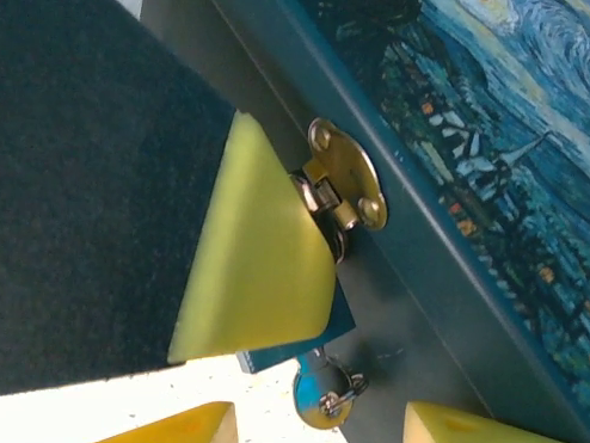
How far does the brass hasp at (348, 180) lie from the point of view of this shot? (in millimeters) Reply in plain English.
The depth of the brass hasp at (348, 180) is 81 millimeters.
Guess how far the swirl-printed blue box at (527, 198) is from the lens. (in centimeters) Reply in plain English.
The camera is separated from the swirl-printed blue box at (527, 198) by 8.1 centimeters.
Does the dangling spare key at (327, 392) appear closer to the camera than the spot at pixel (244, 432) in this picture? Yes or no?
Yes.
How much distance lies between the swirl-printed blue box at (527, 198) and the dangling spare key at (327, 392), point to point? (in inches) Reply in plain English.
The estimated distance from the dangling spare key at (327, 392) to the swirl-printed blue box at (527, 198) is 2.1 inches.
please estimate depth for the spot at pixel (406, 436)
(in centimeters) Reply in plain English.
The z-distance from the camera to the spot at pixel (406, 436) is 8.8 centimeters.
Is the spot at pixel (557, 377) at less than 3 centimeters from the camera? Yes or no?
No.
